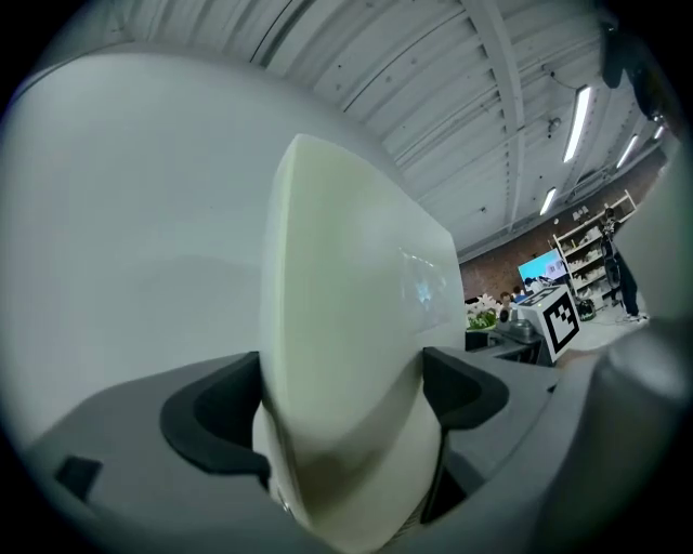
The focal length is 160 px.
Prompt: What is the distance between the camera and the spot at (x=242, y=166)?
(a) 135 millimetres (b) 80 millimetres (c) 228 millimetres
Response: (c)

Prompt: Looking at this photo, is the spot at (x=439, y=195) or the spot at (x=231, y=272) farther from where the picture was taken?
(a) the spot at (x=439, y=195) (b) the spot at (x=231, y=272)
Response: (a)

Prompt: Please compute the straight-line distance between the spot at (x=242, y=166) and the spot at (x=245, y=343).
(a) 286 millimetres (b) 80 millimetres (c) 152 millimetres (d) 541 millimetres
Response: (a)

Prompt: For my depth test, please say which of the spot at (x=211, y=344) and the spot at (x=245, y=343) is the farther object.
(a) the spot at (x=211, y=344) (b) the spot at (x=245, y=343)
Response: (b)

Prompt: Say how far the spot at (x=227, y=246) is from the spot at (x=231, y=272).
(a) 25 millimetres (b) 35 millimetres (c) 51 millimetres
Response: (b)

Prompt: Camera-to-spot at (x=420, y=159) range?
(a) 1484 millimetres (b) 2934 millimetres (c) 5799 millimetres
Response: (a)

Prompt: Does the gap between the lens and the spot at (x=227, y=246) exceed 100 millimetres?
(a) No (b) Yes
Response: (b)

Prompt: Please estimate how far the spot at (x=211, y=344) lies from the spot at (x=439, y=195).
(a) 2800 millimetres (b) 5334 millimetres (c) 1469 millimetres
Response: (a)

